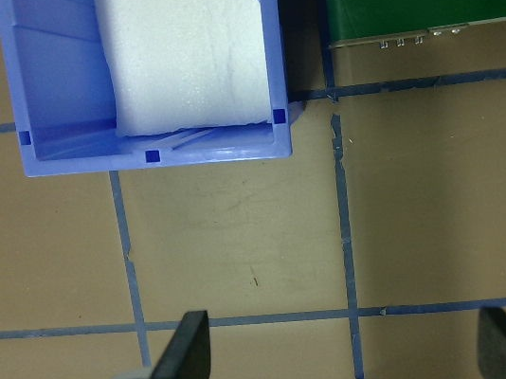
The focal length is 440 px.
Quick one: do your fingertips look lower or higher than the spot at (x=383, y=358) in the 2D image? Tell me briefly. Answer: The fingertips are higher in the 2D image.
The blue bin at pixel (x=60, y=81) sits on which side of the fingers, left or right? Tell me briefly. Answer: The blue bin is positioned to the gripper's left.
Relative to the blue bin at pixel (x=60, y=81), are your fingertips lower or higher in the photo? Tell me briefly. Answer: In the photo, the fingertips appear lower than the blue bin at pixel (x=60, y=81).
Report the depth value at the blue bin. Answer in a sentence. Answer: The camera's distance to the blue bin comes out to 36 centimetres.
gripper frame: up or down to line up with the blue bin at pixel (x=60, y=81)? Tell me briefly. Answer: Go up.
